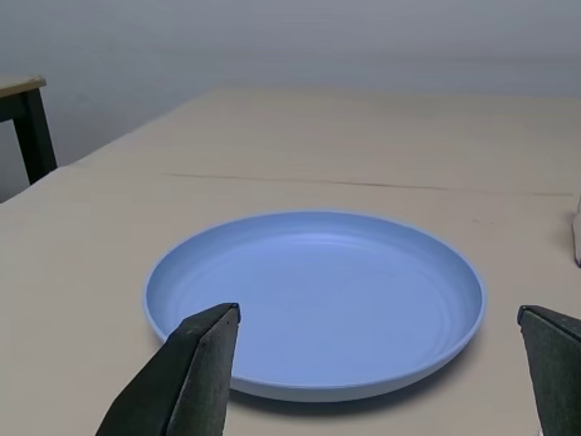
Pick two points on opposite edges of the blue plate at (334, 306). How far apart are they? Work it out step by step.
Actual size: about 17.4 cm
Edges: (145, 306), (484, 306)
Size in pixels = 484 - 145 = 339 px
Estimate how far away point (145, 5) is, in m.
1.294
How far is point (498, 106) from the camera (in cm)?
89.8
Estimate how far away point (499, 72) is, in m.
1.227
